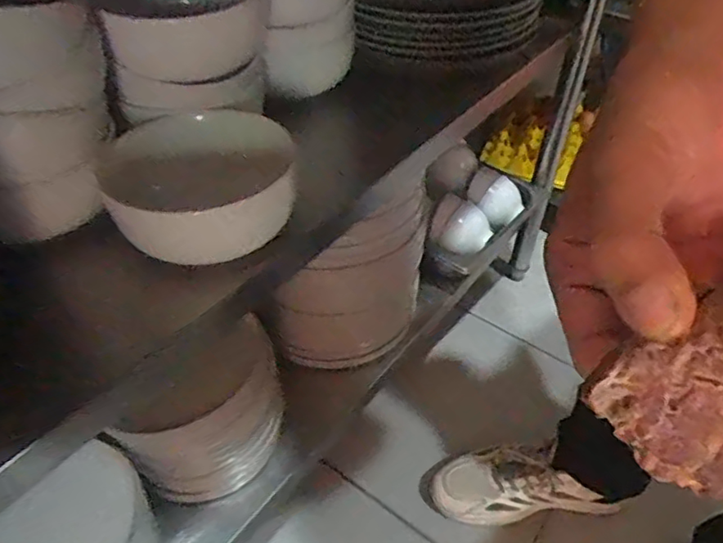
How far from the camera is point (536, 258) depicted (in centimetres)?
114.0

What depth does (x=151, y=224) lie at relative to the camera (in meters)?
0.403

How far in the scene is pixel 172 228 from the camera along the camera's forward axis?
1.321 feet

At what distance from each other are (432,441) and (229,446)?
375 mm

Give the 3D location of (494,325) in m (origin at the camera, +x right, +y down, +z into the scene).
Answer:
(0.240, 0.097, 1.051)

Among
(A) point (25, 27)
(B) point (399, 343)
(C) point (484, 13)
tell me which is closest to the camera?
(A) point (25, 27)

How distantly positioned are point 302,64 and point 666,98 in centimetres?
45.9

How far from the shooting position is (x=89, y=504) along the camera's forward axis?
1.745ft

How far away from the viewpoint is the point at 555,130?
957 millimetres

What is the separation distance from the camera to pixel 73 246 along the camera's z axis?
0.459m

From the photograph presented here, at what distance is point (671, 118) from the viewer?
0.196m

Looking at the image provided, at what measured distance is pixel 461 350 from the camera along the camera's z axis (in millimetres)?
1012

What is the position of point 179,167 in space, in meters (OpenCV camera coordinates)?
(-0.149, -0.086, 0.477)

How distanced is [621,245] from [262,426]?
516mm

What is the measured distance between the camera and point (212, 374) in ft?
1.784

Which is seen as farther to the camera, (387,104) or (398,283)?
(398,283)

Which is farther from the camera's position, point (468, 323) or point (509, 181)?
point (468, 323)

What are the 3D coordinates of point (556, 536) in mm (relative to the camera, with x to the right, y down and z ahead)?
(267, 363, 795)

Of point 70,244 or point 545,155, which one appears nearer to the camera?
point 70,244

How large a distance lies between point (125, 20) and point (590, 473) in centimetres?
74.5

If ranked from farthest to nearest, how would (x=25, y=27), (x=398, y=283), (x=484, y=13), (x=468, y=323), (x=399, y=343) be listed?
(x=468, y=323)
(x=399, y=343)
(x=398, y=283)
(x=484, y=13)
(x=25, y=27)

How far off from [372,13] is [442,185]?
359 millimetres

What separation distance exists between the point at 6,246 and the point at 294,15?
0.329m
